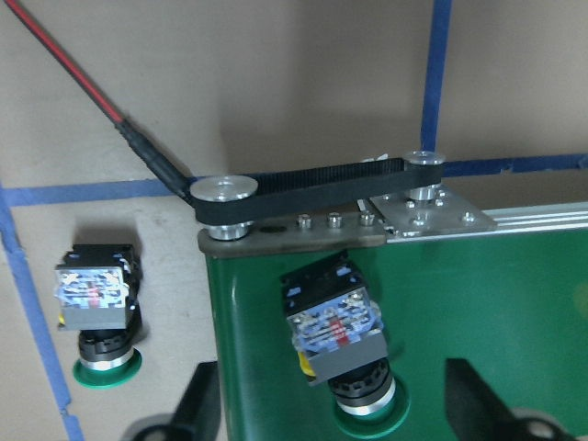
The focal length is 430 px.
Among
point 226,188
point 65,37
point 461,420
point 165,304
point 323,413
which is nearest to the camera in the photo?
point 461,420

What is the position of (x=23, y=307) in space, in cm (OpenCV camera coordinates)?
(-16.4, 5.1, 25.6)

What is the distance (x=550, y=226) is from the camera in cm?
20.1

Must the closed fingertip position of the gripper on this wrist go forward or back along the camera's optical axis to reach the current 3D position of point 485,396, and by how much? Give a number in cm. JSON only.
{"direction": "back", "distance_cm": 4.0}

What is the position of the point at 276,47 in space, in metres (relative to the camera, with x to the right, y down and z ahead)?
(-0.010, -0.088, 0.215)

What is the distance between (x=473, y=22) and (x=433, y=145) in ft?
0.220

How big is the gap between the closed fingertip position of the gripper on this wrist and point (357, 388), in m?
0.046

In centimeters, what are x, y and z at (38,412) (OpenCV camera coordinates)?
(-17.6, 13.0, 28.8)

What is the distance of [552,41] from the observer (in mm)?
236

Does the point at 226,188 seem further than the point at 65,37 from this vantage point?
No

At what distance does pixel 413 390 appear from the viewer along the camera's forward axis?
23.0 cm

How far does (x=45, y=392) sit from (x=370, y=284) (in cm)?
23.5

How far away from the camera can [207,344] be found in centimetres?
28.6

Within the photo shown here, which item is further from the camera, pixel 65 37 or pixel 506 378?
pixel 506 378

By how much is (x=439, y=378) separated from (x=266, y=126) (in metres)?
0.165

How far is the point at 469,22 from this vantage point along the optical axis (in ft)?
0.737

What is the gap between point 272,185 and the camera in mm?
186

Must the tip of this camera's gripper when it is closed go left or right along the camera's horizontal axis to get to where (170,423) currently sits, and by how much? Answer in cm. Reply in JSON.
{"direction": "left", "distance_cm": 4.6}

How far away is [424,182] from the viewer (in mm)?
211

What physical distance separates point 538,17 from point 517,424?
217 millimetres

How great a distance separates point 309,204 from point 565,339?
0.165m

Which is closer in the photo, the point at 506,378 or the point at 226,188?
the point at 226,188

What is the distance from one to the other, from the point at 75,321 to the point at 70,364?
6.5 centimetres

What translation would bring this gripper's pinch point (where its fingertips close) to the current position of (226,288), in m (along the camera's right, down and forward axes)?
(-0.043, -0.029, 0.027)

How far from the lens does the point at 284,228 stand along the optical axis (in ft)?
0.618

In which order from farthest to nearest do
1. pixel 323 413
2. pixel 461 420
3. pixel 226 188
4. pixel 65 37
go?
pixel 323 413 → pixel 65 37 → pixel 226 188 → pixel 461 420

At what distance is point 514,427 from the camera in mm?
105
